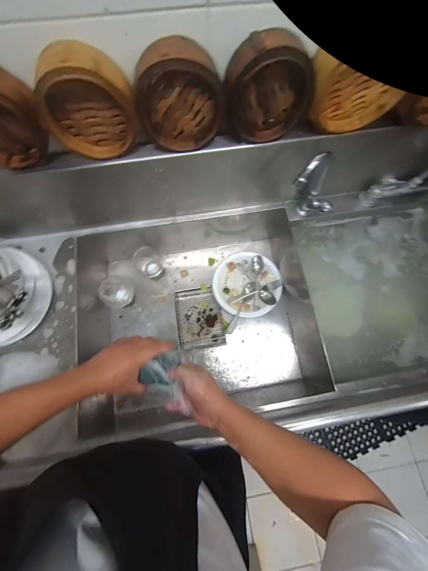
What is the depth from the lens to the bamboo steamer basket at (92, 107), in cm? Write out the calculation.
Opposite edges: (86, 43), (86, 156)
Physical size across the view ≈ 18.5 cm
Apparent size = 156 - 43 = 113 px
Focal length ≈ 230 px
Depth = focal length * physical size / apparent size = 230 * 18.5 / 113 = 37.7 cm
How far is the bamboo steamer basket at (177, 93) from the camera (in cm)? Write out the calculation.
Opposite edges: (176, 34), (176, 152)
Physical size across the view ≈ 19.7 cm
Apparent size = 152 - 34 = 118 px
Depth = focal length * physical size / apparent size = 230 * 19.7 / 118 = 38.4 cm
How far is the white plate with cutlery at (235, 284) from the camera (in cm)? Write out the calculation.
Opposite edges: (211, 286), (282, 286)
Physical size across the view ≈ 24.2 cm
Apparent size = 282 - 211 = 71 px
Depth = focal length * physical size / apparent size = 230 * 24.2 / 71 = 78.4 cm
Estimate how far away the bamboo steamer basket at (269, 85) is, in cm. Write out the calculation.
Opposite edges: (269, 27), (269, 141)
Physical size across the view ≈ 19.3 cm
Apparent size = 141 - 27 = 114 px
Depth = focal length * physical size / apparent size = 230 * 19.3 / 114 = 38.9 cm
